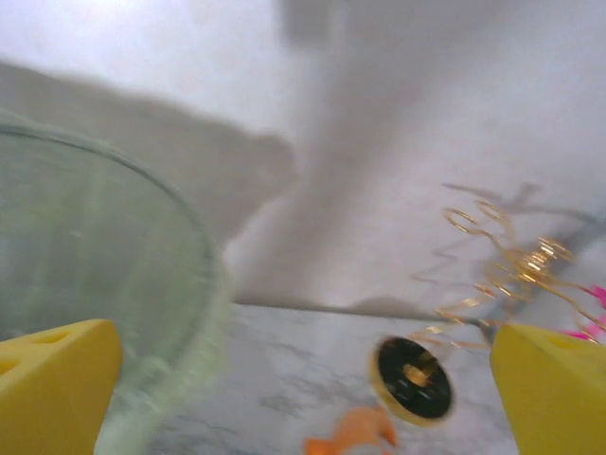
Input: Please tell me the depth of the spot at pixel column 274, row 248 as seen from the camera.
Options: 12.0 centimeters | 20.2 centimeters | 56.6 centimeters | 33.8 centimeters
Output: 56.6 centimeters
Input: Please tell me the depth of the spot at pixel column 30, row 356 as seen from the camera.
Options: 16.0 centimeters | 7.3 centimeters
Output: 7.3 centimeters
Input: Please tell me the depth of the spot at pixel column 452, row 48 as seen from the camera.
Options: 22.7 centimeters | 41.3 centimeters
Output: 41.3 centimeters
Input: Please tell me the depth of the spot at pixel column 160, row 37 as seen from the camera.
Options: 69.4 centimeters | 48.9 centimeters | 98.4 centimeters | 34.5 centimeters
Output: 34.5 centimeters
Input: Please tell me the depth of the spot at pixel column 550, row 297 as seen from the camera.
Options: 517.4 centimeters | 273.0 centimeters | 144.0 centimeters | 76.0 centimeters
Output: 76.0 centimeters
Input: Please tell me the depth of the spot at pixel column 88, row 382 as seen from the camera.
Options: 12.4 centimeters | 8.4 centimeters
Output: 8.4 centimeters
